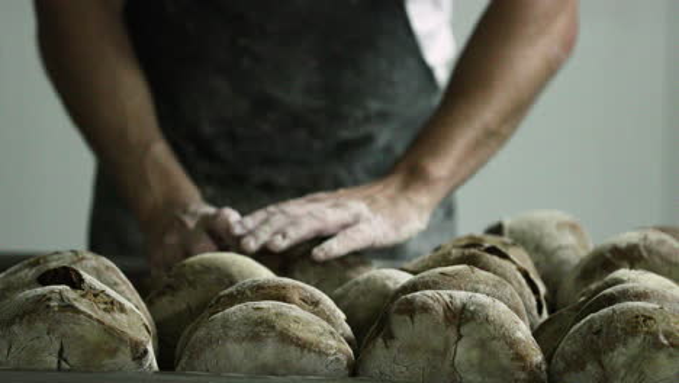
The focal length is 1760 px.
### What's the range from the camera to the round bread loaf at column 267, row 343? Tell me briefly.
1.41 metres from the camera.

